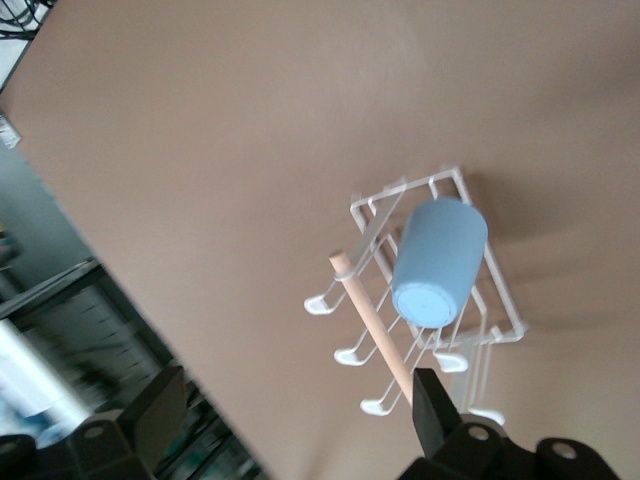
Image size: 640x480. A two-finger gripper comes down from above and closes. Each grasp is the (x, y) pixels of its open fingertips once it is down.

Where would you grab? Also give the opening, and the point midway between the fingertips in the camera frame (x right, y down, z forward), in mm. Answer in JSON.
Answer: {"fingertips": [[301, 271], [364, 305]], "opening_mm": 73, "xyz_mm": [9, 45, 395]}

